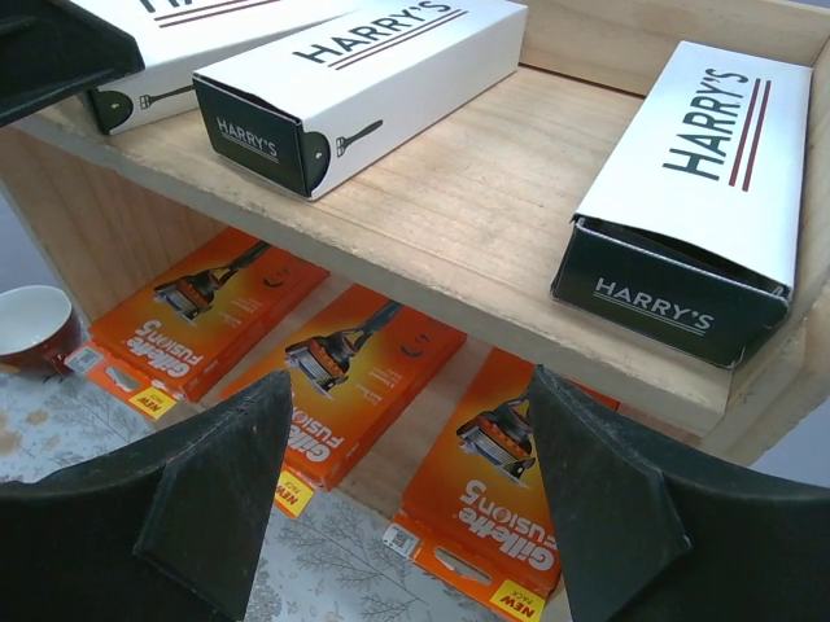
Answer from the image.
Q: Sweeping right in the camera image, does the gripper travel away from or toward the orange pack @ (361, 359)?
A: away from
Q: If someone said the camera shows the orange pack on the gripper's right, would you agree or disagree?
A: disagree
Q: Suppose the box @ (681, 252) gets flicked horizontally so it leaves the picture as soon as possible. Does it go right or left?
A: right
Q: Which half of the photo, left or right, would you crop off to keep the box @ (681, 252)?
A: left
